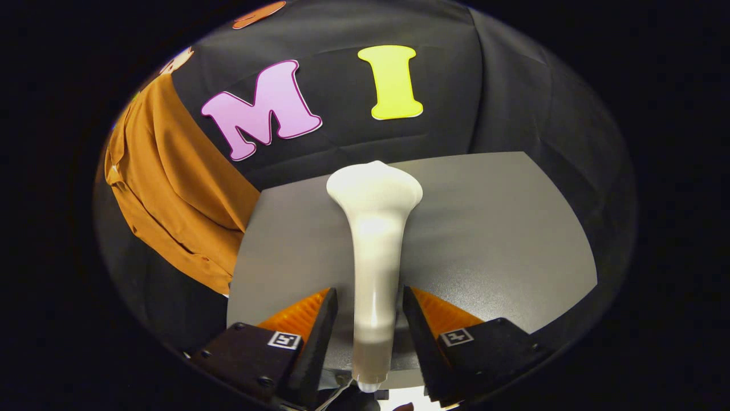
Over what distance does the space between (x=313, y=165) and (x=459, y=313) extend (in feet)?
2.241

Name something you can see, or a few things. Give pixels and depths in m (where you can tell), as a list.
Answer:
- grey table (502, 228): 0.171 m
- orange-brown shirt (171, 188)
- white garment steamer (374, 240): 0.163 m

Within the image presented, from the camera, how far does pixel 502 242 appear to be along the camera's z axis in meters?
0.161

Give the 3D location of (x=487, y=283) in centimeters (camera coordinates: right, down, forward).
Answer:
(11.4, 7.8, 14.2)

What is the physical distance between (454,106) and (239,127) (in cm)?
75.1

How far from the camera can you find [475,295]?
0.455 ft

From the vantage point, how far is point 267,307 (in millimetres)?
168

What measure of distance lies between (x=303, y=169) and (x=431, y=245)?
61.9cm

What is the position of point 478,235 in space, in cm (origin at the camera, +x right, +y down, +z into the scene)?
(11.6, 2.7, 17.5)

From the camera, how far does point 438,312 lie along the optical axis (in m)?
0.095

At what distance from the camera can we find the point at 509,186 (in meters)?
0.201

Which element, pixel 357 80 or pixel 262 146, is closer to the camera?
pixel 357 80

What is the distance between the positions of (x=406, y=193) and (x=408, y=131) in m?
0.482

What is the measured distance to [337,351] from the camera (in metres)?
0.128

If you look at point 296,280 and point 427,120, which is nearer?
point 296,280

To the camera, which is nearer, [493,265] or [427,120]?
[493,265]

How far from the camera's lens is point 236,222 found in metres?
0.247

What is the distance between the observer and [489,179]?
215 millimetres
